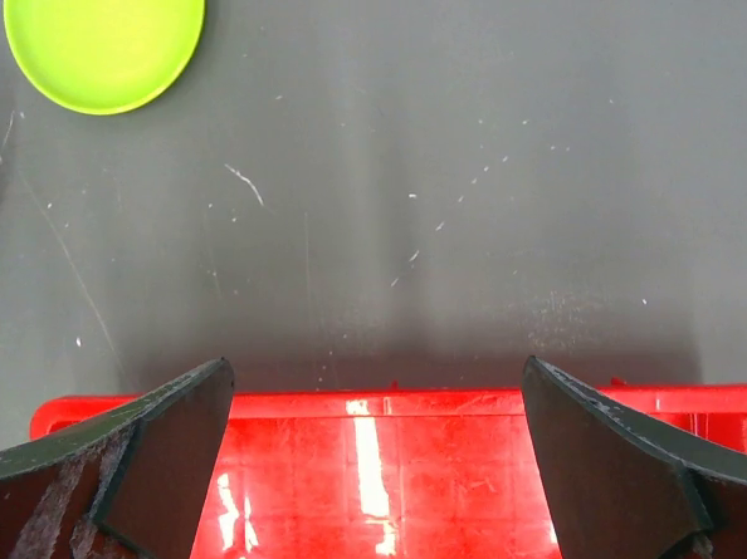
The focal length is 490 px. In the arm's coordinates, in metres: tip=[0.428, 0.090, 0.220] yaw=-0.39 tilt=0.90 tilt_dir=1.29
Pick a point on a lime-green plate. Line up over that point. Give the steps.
Lime-green plate: at (99, 54)
Where the gripper would land: (414, 337)
Offset right in the image ≈ -0.232 m
Offset up in the image ≈ 0.204 m
Image right, in the arm's axes = (cos(yaw), sin(yaw)) = (cos(-0.39), sin(-0.39)) = (0.925, -0.380)
Image up, in the arm's axes = (-sin(yaw), cos(yaw)) = (0.380, 0.925)
Move = offset right · image right + offset up · image up = -0.232 · (0.925, -0.380) + 0.204 · (0.380, 0.925) = (-0.137, 0.277) m
Goal = tip + move = (0.428, 0.090) + (-0.137, 0.277) = (0.291, 0.367) m
Distance to move = √((-0.137)² + 0.277²) = 0.309 m
Already lined up (within 0.02 m)? 0.309 ≥ 0.02, so no
